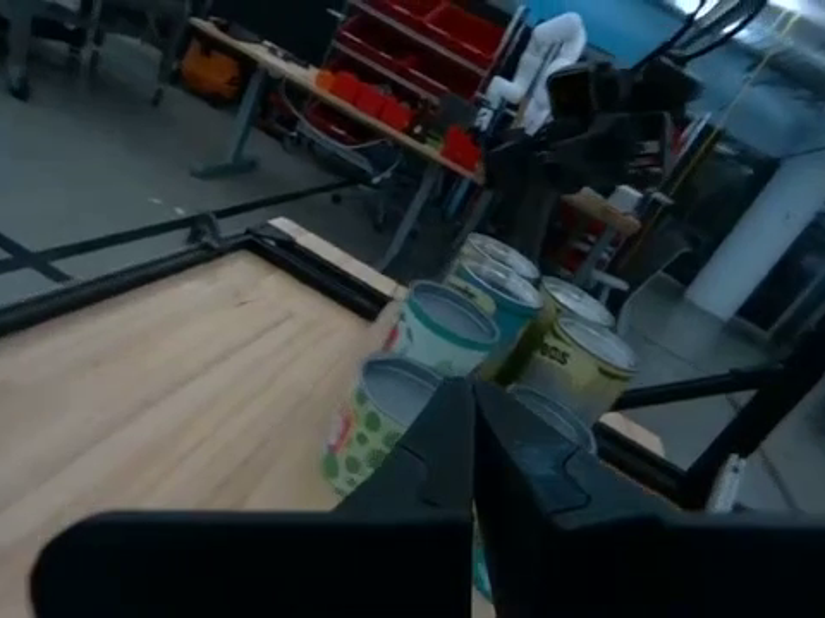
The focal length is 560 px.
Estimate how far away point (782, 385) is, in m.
0.689
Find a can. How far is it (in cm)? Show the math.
Position in the image: (440, 344)
Edge pixels: (400, 311), (493, 349)
Apparent size = sqrt((493 - 400)^2 + (349 - 311)^2) = 100 px
Physical size ≈ 5.9 cm
Distance from the camera = focal length * physical size / apparent size = 560 * 5.9 / 100 = 33.0 cm
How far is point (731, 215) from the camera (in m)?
4.600
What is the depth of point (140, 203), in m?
2.719
